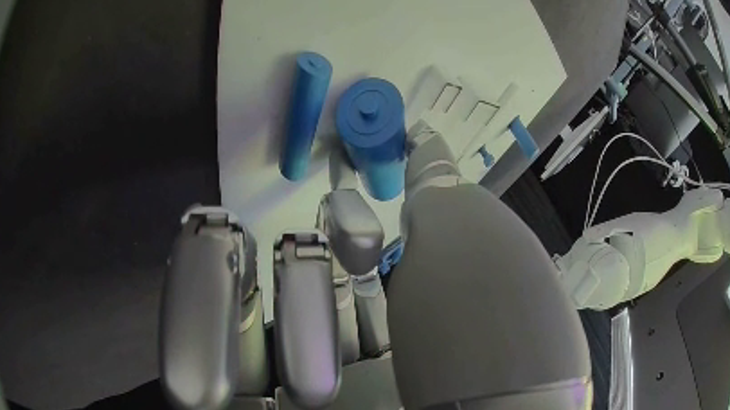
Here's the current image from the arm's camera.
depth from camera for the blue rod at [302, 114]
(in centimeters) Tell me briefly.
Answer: From the lens, the blue rod at [302, 114] is about 8.8 cm away.
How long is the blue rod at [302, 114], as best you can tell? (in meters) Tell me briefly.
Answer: The overall length of the blue rod at [302, 114] works out to 0.050 m.
